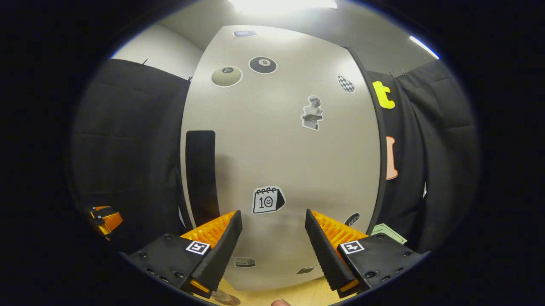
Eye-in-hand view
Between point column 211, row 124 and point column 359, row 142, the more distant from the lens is point column 359, row 142.
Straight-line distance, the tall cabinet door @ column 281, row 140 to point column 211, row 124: 9.0 cm.
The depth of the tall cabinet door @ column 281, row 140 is 17.0 cm.
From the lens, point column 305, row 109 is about 18.0 cm away.
